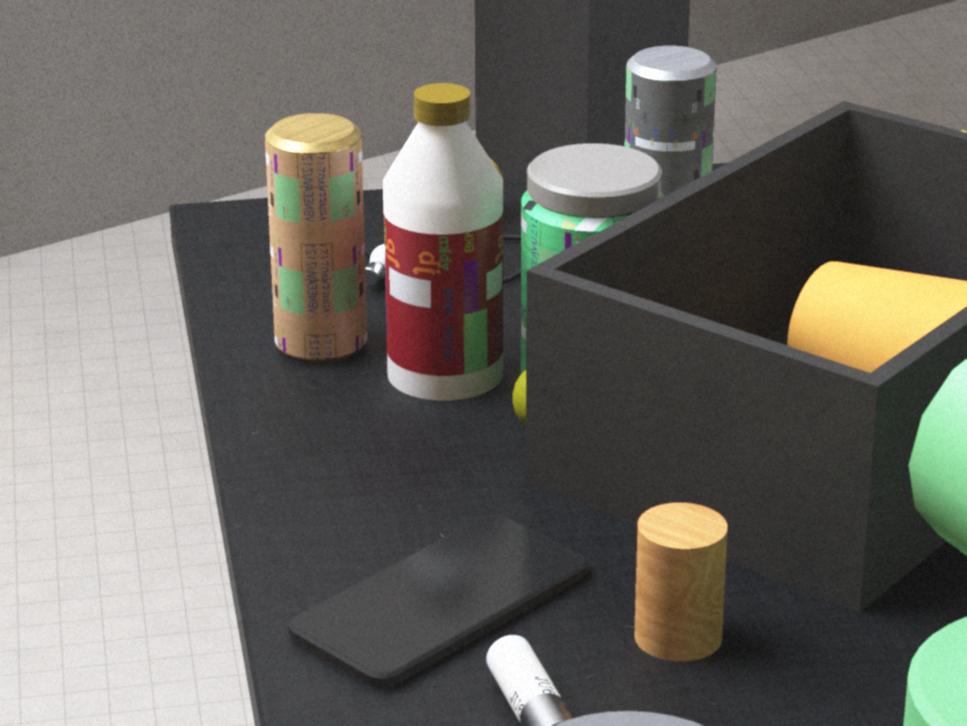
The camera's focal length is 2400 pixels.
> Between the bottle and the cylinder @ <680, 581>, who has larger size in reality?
the bottle
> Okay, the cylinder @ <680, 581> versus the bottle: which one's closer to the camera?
the cylinder
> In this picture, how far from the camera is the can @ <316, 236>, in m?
1.3 m
